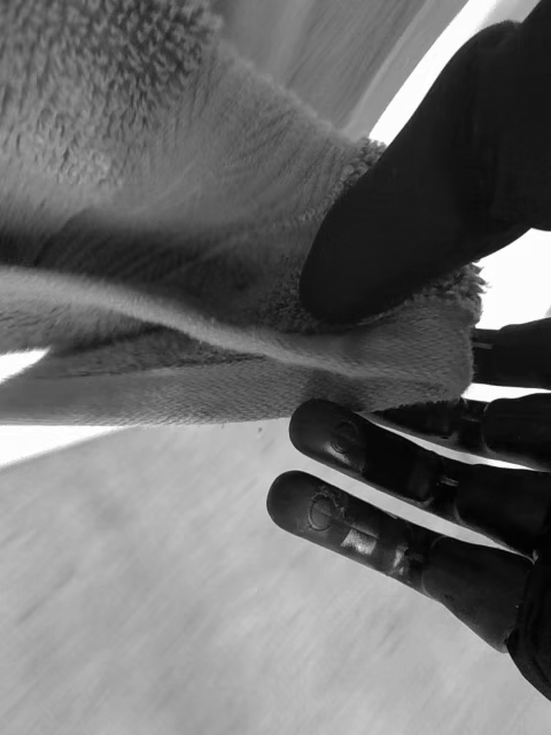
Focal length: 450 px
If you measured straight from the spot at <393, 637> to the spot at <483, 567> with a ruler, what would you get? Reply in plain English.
It's about 61.5 centimetres.
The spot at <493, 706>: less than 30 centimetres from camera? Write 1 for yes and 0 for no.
0
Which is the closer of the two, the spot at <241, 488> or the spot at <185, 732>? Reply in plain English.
The spot at <185, 732> is nearer.
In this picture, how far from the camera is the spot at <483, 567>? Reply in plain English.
Somewhere near 10.9 centimetres.
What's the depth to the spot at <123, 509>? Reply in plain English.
57.0 centimetres or so.
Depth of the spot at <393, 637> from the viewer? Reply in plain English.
61.8 centimetres from the camera.
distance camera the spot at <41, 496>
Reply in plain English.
It's roughly 54.4 centimetres from the lens.
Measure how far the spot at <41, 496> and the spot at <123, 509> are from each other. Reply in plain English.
It's about 9.7 centimetres.
